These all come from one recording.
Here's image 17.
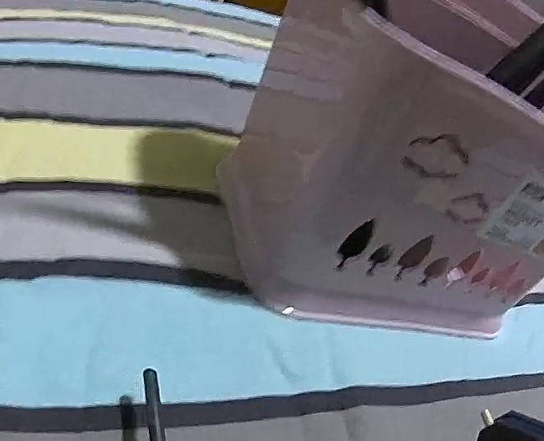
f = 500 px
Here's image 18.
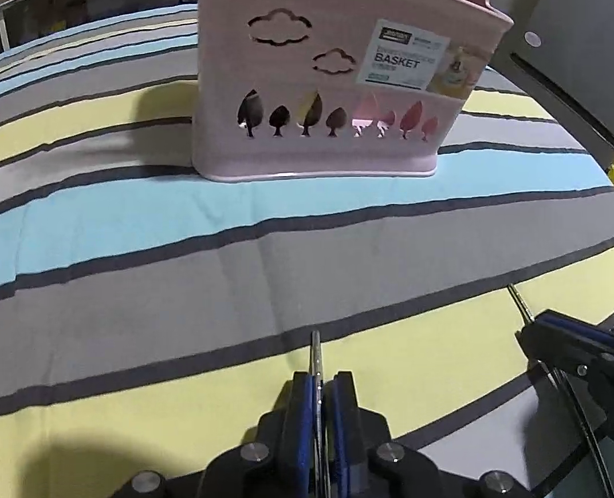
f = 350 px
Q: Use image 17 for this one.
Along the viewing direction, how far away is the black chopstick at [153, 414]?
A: 4.9 inches.
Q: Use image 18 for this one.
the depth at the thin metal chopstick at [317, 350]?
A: 5.0 inches.
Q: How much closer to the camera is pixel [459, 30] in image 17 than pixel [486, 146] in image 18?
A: 2.8 inches.
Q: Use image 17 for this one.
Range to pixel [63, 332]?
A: 5.5 inches.
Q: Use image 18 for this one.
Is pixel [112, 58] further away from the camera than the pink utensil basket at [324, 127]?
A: Yep.
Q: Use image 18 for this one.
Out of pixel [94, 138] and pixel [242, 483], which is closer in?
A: Pixel [242, 483].
